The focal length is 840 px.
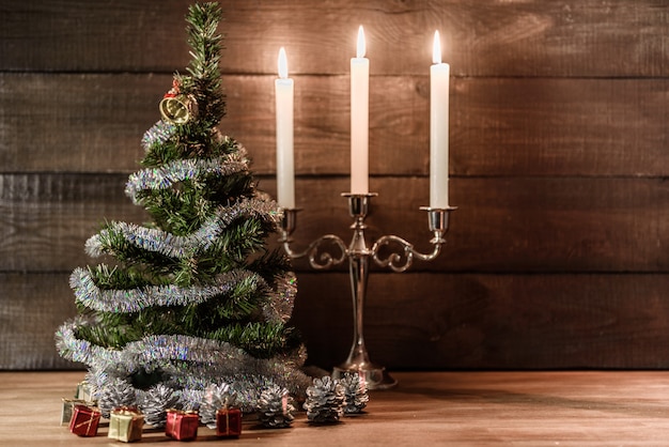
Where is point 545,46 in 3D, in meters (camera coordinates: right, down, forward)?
(0.31, -0.26, 1.22)

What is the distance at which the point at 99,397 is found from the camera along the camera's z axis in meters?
0.91

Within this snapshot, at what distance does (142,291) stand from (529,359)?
589 millimetres

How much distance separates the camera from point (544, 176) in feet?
4.02

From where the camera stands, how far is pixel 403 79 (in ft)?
4.02

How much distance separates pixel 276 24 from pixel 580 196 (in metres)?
0.51

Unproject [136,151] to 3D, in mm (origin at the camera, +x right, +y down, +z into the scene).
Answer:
(-287, -105, 1217)

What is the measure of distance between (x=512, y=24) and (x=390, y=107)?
0.21 m

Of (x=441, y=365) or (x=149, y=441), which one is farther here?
(x=441, y=365)

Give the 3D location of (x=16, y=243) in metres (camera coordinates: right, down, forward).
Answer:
(-0.46, 0.03, 1.22)

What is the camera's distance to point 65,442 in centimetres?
84

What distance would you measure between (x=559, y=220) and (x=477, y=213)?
4.8 inches

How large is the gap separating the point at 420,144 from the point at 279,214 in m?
0.30

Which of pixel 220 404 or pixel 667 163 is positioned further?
pixel 667 163

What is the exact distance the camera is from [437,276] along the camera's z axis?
1228 mm

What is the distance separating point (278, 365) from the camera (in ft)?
3.22

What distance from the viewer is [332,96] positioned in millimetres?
1228

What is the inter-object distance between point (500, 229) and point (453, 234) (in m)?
0.07

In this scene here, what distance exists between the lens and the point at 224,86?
1.22 meters

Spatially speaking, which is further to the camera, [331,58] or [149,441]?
[331,58]

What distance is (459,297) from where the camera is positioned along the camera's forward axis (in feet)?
4.03
